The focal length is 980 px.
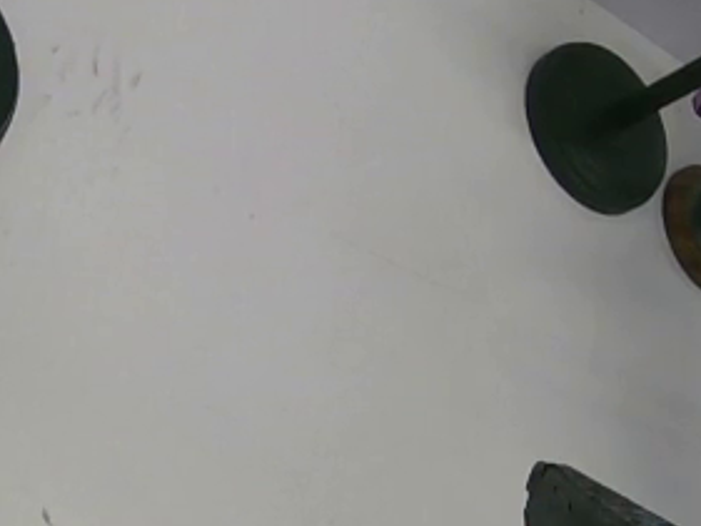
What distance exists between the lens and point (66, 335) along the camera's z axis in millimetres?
396

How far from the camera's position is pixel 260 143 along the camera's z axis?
48.7cm

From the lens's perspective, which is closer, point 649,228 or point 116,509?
point 116,509

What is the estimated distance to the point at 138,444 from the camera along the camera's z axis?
39.8 cm

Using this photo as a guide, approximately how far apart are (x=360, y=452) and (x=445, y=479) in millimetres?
52

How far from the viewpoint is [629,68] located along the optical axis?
660 mm

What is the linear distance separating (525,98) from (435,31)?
0.072 m

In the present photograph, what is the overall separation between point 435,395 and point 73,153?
0.703 feet

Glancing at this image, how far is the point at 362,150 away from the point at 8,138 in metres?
0.190

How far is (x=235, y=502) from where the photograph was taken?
0.416m

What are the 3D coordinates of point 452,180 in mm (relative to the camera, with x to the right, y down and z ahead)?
(55, -44, 559)

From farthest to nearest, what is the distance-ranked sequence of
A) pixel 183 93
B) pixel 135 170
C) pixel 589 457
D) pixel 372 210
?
1. pixel 589 457
2. pixel 372 210
3. pixel 183 93
4. pixel 135 170

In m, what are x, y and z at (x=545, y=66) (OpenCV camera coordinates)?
(0.116, -0.117, 0.622)

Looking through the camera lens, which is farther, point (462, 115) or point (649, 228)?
point (649, 228)

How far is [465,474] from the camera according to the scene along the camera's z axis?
49.6 centimetres

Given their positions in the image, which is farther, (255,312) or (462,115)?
(462,115)

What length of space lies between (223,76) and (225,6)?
0.130ft

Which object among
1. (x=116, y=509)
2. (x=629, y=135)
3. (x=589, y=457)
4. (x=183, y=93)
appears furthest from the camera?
(x=629, y=135)

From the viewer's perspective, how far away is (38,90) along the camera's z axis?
42.6cm

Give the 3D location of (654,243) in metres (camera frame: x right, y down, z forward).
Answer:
(0.193, -0.011, 0.649)

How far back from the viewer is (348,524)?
445 mm

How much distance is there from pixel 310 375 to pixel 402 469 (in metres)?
0.066

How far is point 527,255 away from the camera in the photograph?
0.575 metres
